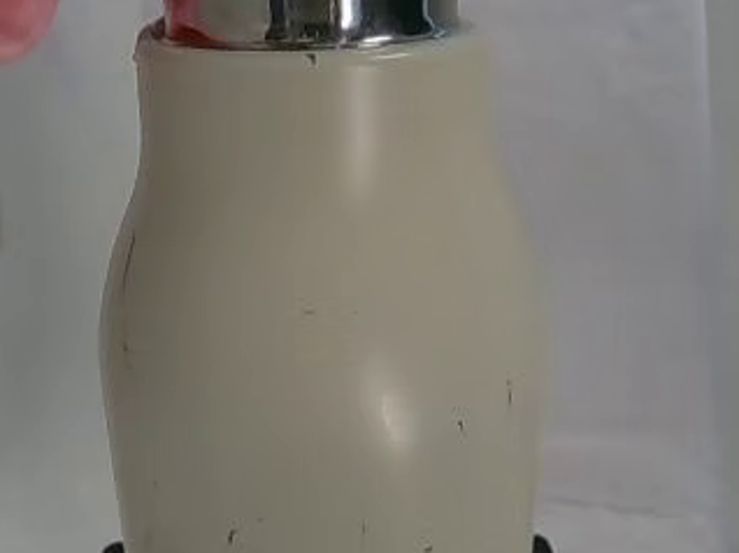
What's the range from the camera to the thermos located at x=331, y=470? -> 4.7 in or so.
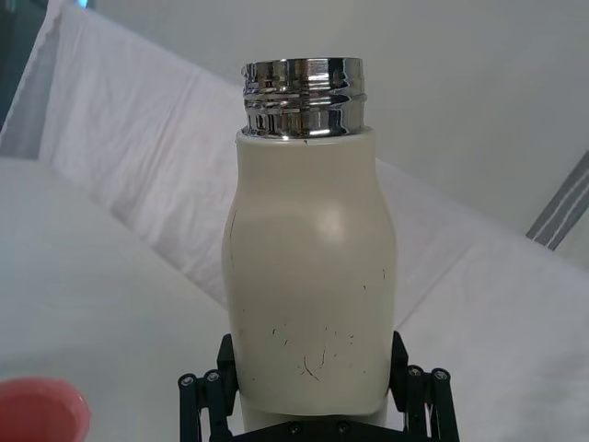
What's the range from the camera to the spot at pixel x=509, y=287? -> 18.1 in or so.
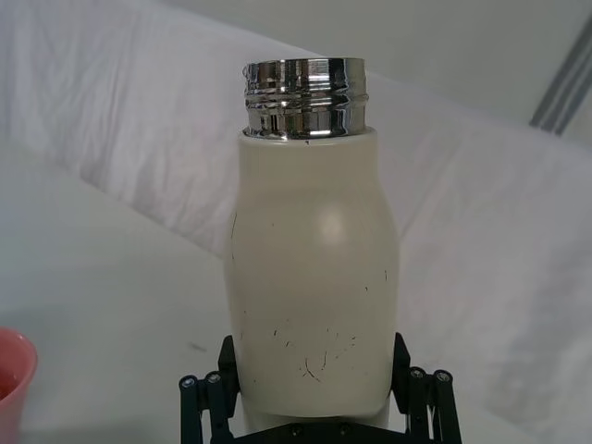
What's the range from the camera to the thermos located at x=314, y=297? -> 4.6 in or so.
